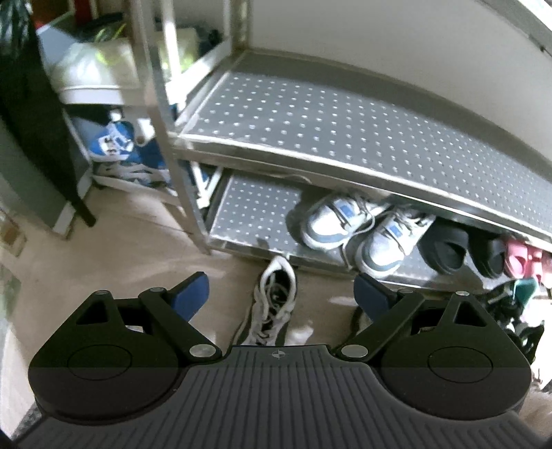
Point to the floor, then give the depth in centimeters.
(131, 249), 53 cm
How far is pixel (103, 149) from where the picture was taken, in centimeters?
46 cm.
